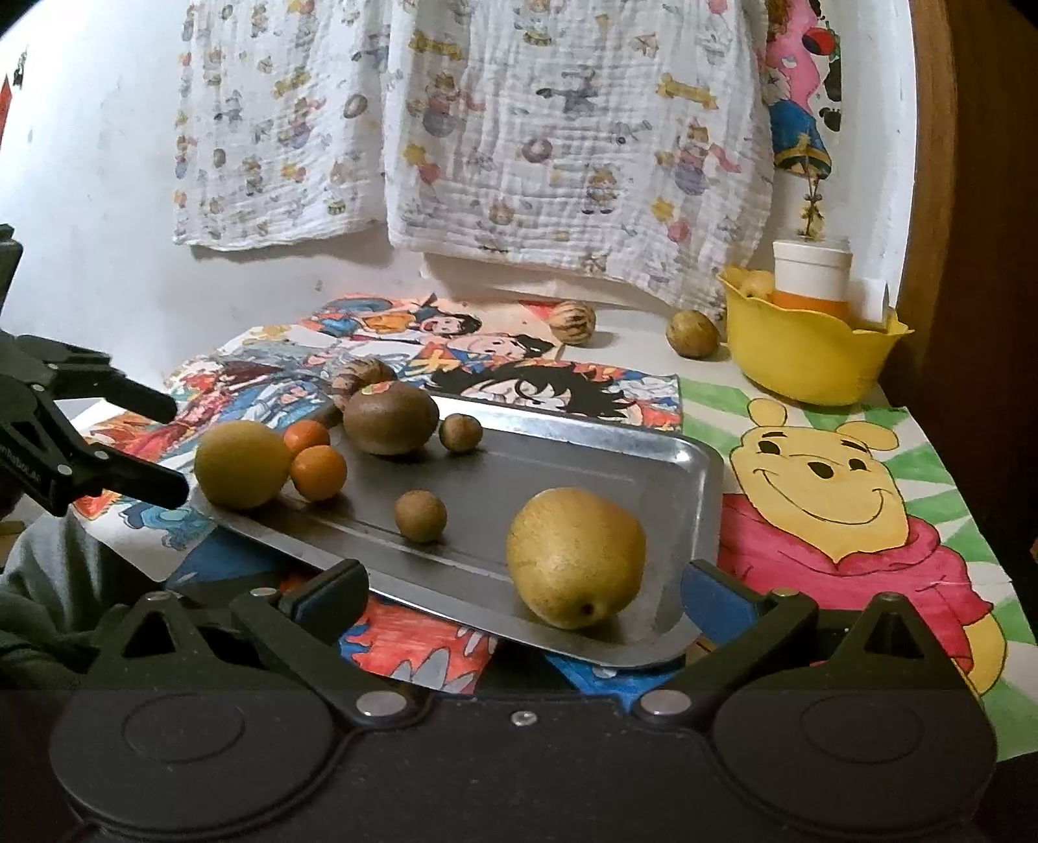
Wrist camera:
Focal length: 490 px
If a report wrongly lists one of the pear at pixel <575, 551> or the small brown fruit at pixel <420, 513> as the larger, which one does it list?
the small brown fruit

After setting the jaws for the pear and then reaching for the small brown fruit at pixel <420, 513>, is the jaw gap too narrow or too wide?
too wide

